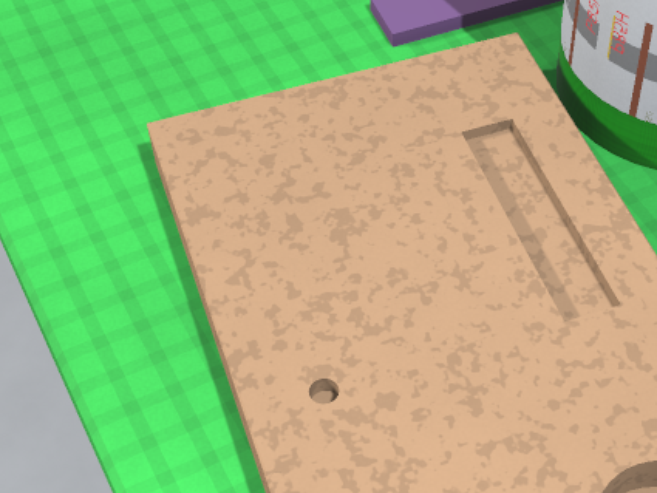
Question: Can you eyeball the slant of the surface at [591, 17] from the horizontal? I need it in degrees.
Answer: 90°

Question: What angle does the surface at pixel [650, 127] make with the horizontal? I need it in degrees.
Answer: 89°

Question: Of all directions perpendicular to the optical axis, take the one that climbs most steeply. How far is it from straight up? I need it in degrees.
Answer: 49°

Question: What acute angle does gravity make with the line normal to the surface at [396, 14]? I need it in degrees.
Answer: 0°

